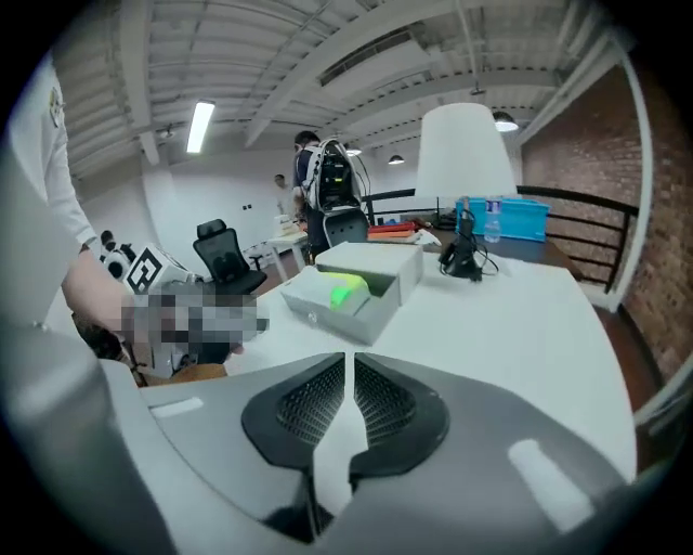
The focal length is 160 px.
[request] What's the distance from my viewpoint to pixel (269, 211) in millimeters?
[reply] 3456 mm
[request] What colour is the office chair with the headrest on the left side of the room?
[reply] Black
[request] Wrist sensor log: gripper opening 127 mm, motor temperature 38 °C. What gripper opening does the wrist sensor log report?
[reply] The log reports a gripper opening of 127 mm.
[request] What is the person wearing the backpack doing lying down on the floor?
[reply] The person wearing the backpack is not lying down but standing upright.
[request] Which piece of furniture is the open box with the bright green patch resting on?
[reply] The white table
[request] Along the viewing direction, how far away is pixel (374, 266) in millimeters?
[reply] 329 mm
